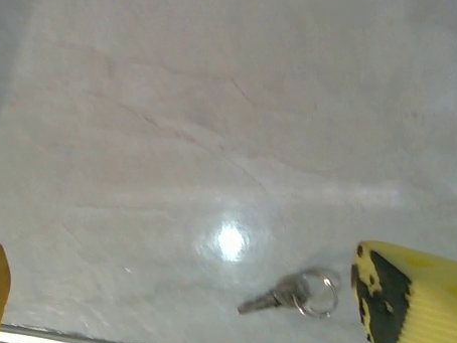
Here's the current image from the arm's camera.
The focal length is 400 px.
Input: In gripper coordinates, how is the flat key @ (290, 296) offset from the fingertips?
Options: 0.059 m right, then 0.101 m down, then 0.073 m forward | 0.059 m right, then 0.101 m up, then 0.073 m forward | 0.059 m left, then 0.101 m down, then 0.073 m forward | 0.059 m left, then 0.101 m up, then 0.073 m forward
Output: 0.059 m right, then 0.101 m down, then 0.073 m forward
